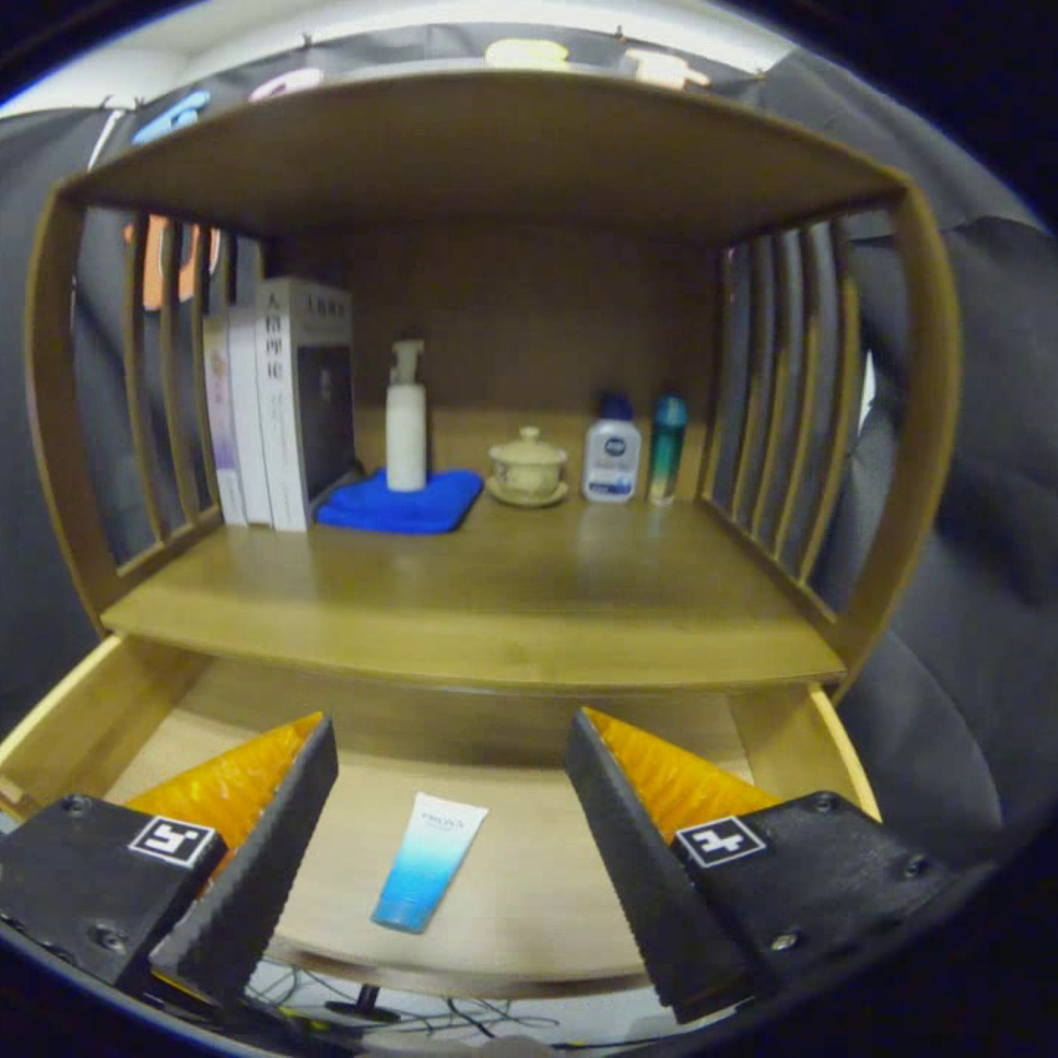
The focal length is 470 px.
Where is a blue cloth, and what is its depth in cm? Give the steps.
Pixel: (425, 512)
Edges: (325, 502), (472, 502)
Size in pixels = 472 - 325 = 147 px
Real size ≈ 14.6 cm
Distance from the camera = focal length × real size / size in pixels = 470 × 14.6 / 147 = 46.7 cm
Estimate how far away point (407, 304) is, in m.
0.471
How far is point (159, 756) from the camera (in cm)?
27.4
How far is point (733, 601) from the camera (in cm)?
30.6
